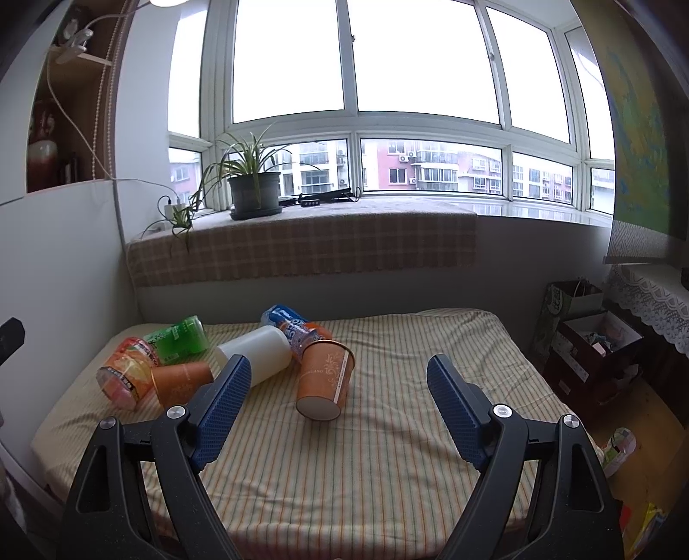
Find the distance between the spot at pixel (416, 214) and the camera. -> about 52.6 cm
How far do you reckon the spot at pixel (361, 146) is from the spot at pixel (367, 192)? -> about 23.1 cm
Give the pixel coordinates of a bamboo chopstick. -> not in frame
